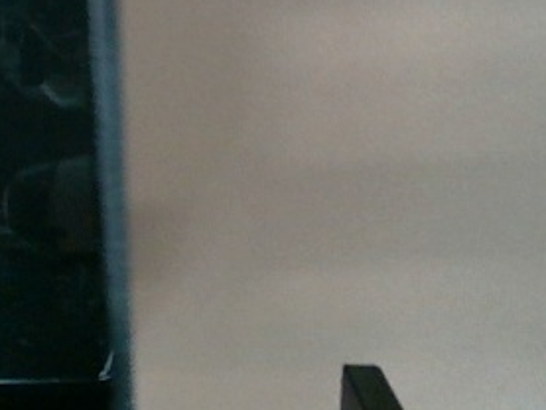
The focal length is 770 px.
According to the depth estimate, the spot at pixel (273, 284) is 0.272 m from the camera.
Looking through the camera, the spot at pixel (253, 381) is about 0.291 m away.
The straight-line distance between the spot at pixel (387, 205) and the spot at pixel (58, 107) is 0.113 m.
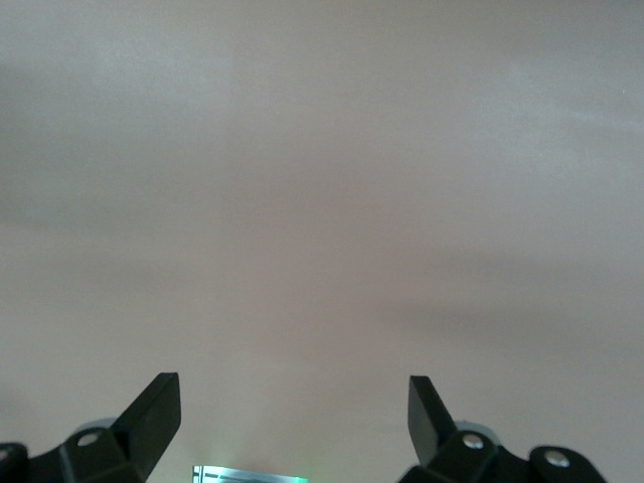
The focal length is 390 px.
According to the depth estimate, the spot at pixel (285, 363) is 0.608 m from the camera.
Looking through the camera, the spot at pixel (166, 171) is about 0.543 m away.
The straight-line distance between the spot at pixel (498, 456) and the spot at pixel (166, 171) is 0.539 m.
